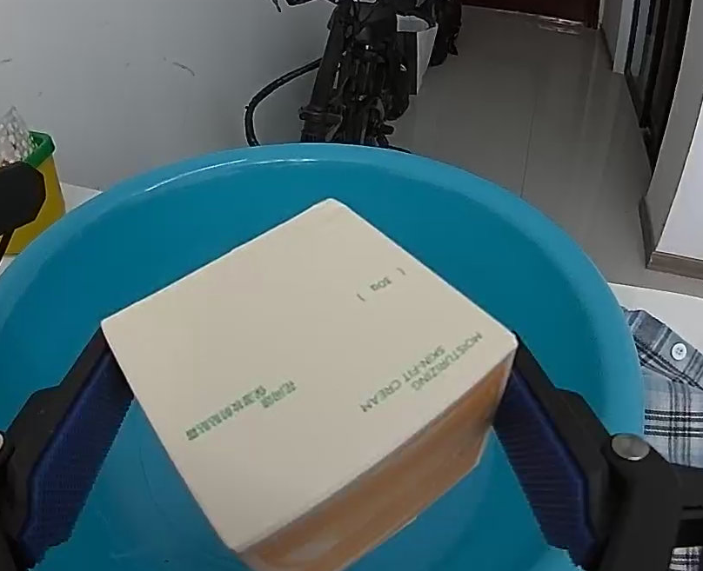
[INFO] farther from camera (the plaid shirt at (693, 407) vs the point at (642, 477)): the plaid shirt at (693, 407)
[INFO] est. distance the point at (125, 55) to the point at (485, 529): 42.0 inches
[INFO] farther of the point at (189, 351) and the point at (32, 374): the point at (32, 374)
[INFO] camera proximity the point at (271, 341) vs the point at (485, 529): the point at (271, 341)
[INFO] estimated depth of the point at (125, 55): 37.7 inches
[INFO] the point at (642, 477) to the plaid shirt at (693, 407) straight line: 11.8 inches
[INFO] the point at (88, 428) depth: 3.4 inches
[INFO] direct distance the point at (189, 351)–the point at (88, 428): 1.0 inches
